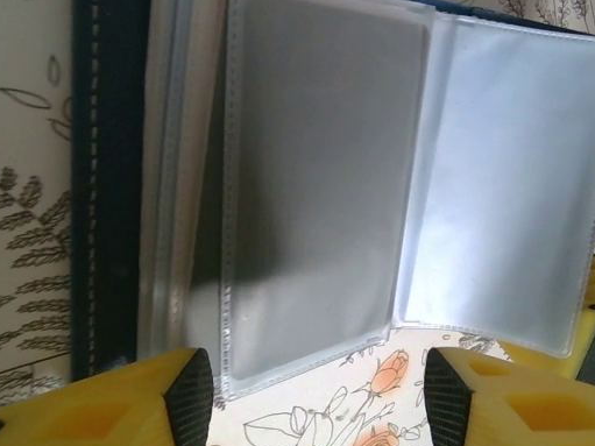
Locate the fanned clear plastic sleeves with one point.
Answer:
[516,177]

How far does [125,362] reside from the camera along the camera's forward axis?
0.349ft

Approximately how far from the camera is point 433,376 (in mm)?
88

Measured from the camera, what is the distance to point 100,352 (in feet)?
0.336

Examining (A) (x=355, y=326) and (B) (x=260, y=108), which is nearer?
(B) (x=260, y=108)

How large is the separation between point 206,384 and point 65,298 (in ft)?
0.112

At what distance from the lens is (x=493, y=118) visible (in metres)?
0.130

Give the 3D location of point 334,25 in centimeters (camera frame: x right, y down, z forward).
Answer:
(0.8, -4.4, 9.7)

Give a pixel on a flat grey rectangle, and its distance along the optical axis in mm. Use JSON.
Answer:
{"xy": [323, 167], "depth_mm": 107}

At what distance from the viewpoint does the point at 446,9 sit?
12.8cm

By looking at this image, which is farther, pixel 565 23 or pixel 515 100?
pixel 565 23

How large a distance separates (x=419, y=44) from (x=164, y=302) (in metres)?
0.089

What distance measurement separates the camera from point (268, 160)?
9.8cm

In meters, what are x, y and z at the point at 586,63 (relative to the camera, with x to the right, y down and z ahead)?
(0.082, -0.045, 0.124)

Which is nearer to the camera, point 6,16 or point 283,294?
point 6,16

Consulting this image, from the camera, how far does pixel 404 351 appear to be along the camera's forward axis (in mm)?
170

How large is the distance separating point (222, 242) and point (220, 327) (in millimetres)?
20

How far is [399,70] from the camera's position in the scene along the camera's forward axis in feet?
0.372
